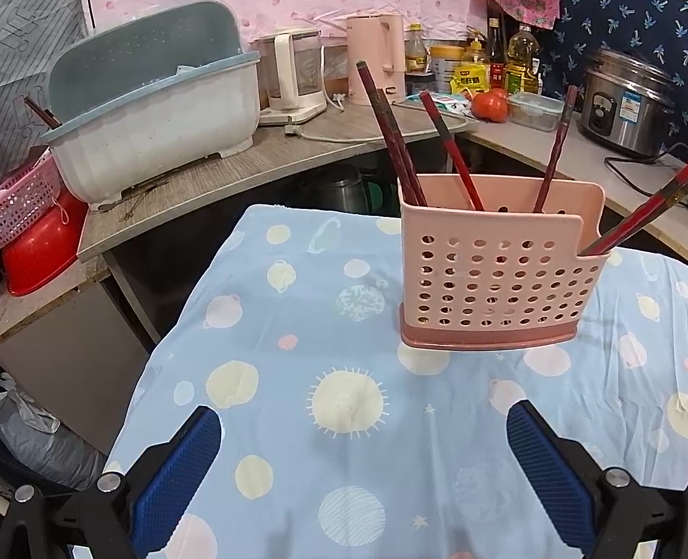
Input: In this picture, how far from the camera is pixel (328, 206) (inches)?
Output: Estimated at 32.4 inches.
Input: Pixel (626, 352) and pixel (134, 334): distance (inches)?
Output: 31.1 inches or so.
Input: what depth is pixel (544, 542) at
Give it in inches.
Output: Close to 6.7 inches.
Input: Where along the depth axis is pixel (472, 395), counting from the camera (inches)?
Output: 11.0 inches from the camera.
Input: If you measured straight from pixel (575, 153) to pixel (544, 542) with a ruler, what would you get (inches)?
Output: 30.1 inches
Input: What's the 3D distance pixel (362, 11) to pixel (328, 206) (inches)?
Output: Roughly 23.3 inches in a straight line.
